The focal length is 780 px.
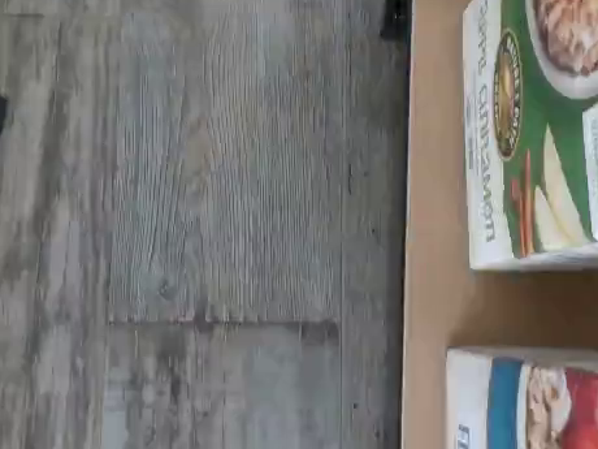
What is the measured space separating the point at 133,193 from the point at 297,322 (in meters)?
0.122

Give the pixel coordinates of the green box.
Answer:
(593, 91)

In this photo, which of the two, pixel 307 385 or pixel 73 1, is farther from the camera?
pixel 73 1

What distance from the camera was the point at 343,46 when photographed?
0.477 m

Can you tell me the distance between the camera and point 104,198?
1.523 ft

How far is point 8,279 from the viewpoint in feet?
1.509

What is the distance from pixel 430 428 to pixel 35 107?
293mm

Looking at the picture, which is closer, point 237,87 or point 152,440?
point 152,440

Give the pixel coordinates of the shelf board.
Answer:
(438, 236)

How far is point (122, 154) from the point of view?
1.537 ft

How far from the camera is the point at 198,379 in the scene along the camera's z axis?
1.472 ft

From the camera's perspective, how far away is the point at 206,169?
1.531 feet

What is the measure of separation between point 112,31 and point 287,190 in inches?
5.59

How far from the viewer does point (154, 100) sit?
47.3 cm

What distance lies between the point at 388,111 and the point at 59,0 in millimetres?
207

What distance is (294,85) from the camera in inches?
18.65

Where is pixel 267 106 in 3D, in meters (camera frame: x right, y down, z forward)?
(-0.019, -0.071, 0.472)

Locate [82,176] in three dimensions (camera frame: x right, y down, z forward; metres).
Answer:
(-0.126, -0.028, 0.466)
